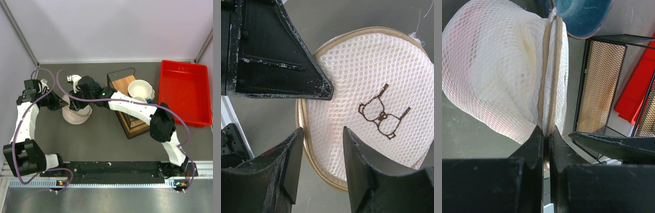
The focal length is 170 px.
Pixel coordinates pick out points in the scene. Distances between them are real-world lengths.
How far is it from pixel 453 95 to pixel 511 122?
0.076 meters

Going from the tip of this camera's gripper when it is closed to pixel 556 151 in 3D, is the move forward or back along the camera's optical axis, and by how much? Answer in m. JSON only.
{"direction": "back", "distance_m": 0.062}

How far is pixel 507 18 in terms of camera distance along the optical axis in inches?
6.26

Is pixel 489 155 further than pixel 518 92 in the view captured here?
Yes

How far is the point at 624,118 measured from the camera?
603 millimetres

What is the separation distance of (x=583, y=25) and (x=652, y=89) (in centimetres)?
16.7

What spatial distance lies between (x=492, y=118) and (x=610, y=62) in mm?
277

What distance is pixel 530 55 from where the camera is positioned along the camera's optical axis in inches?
5.58

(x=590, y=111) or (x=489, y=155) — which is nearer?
(x=489, y=155)

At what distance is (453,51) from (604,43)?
0.291 meters

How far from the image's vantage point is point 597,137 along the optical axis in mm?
164

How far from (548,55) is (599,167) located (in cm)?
9.7

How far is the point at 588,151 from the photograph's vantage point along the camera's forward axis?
1.555ft

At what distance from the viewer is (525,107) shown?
14.3 cm

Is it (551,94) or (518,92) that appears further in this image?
(518,92)

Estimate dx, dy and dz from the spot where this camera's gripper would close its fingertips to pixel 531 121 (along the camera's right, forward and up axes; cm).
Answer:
(-1.2, -1.0, 0.7)

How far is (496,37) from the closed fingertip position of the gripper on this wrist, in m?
0.094

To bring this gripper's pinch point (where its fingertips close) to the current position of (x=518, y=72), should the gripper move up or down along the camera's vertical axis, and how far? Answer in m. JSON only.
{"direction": "up", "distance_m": 0.048}

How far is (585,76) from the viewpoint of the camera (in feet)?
1.360

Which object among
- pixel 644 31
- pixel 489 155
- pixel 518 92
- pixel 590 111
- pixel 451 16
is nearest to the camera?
pixel 518 92

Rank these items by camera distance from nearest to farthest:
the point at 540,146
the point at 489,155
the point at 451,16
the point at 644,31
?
the point at 540,146 < the point at 451,16 < the point at 489,155 < the point at 644,31

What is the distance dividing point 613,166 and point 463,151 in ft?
1.009

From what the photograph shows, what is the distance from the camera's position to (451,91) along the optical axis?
0.602 ft

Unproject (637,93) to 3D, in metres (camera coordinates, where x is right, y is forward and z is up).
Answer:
(0.294, 0.574, 0.043)

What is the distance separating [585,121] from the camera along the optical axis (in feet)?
1.630

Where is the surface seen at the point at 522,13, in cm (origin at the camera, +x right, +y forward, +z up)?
(-2.5, 16.2, 8.8)

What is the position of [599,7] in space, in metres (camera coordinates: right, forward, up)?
(0.088, 0.297, 0.171)
